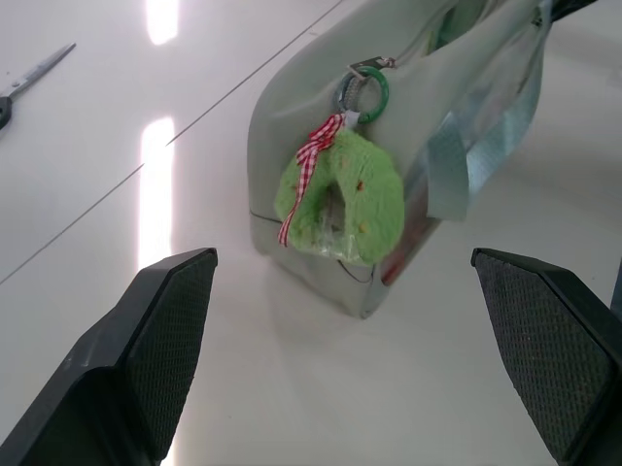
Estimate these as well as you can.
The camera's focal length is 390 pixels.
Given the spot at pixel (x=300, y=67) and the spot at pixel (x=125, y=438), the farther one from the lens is the spot at pixel (x=300, y=67).
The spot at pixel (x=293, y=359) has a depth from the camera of 24.8 centimetres.
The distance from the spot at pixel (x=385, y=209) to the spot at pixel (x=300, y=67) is 8.5 centimetres.
